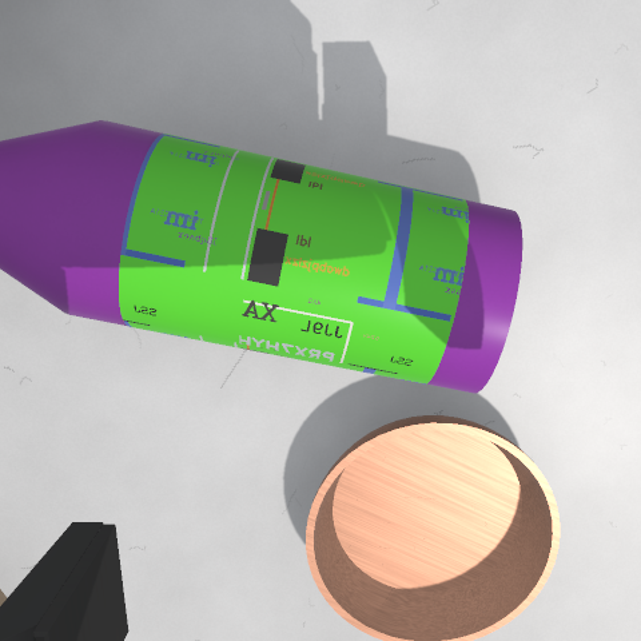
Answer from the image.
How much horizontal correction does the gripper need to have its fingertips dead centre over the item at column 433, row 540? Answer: 61 millimetres
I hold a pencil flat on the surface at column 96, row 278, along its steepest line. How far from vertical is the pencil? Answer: 71 deg
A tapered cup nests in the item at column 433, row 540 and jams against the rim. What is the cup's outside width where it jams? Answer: 81 millimetres
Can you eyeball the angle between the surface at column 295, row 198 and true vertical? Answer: 42 deg
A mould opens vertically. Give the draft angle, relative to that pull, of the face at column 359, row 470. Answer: 90 deg
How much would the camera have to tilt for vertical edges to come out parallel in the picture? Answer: 74 deg
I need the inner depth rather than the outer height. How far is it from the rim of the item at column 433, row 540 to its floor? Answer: 20 millimetres
